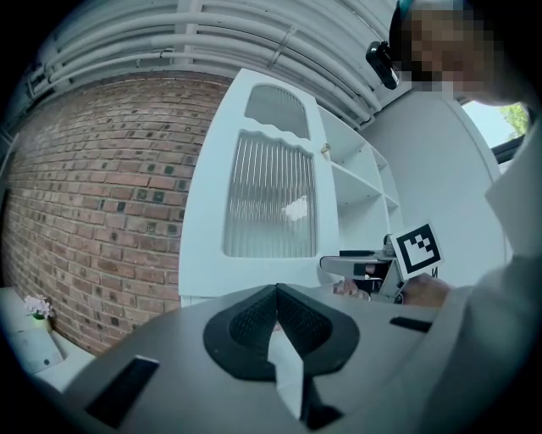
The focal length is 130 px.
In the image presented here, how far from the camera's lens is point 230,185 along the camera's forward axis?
7.86 inches

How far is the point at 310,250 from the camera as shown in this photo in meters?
0.241

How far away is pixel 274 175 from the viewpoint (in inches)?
9.48

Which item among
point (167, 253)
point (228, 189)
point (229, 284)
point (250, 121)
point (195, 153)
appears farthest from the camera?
point (195, 153)

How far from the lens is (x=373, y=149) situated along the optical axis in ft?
1.839

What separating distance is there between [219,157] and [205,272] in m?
0.183

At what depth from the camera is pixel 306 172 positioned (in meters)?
0.276

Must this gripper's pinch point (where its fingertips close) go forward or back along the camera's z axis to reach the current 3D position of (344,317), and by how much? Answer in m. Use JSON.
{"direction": "back", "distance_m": 0.058}

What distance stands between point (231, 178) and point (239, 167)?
2.7 centimetres

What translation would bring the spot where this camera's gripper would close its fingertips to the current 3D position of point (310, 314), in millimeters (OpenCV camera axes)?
(15, 5, -45)

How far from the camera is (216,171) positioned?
189 mm

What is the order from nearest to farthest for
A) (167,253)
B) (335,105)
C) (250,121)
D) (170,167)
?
(250,121), (167,253), (170,167), (335,105)

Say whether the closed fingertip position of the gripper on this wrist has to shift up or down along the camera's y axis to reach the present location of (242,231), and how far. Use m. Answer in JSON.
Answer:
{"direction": "up", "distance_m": 0.031}

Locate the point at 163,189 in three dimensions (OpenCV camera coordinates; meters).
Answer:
(-0.417, -0.109, 0.397)

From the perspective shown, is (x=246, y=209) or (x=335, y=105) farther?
(x=335, y=105)

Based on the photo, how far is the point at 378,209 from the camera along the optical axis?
48.1 centimetres

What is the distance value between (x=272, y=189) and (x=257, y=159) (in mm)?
65

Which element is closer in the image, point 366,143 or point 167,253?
point 167,253

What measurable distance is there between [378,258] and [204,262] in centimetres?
26.5

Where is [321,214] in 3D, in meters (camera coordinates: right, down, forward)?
(0.102, -0.006, 0.257)

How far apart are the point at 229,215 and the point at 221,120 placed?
0.635 feet

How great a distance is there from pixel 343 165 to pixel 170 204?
35.34 inches

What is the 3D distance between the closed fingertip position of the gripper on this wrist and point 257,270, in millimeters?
88

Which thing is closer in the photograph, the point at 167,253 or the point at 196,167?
the point at 196,167

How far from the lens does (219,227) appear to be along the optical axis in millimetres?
177

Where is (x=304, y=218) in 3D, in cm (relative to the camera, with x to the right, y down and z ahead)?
(6.3, 0.1, 25.0)

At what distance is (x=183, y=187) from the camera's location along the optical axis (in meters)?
0.429
